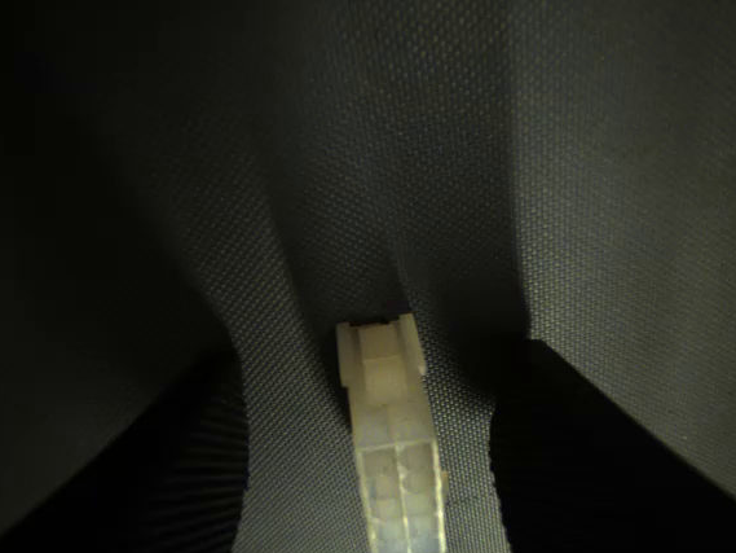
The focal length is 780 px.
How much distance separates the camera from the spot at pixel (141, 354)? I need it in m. Its depth is about 0.117 m.
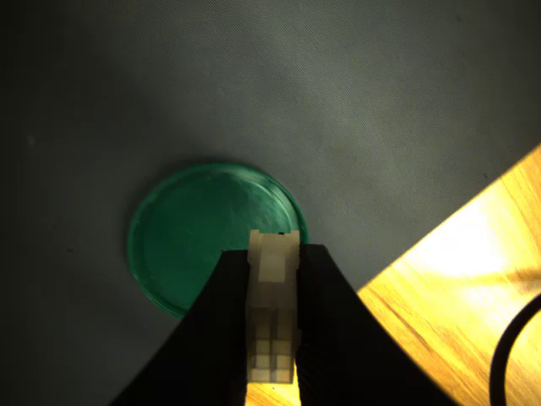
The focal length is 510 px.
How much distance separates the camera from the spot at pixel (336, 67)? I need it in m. Its depth is about 0.201 m.
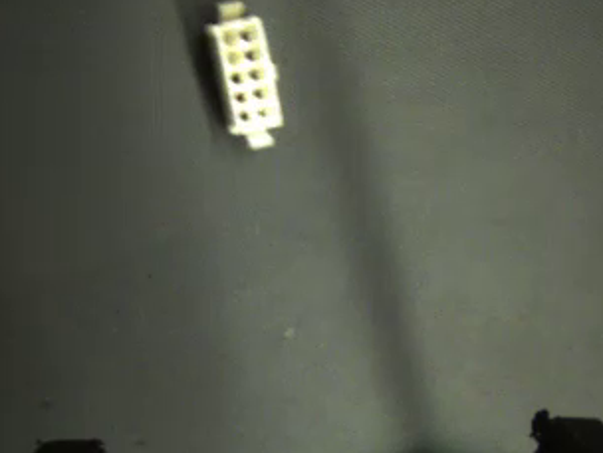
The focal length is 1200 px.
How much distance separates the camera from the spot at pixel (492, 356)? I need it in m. Its depth is about 0.287 m.
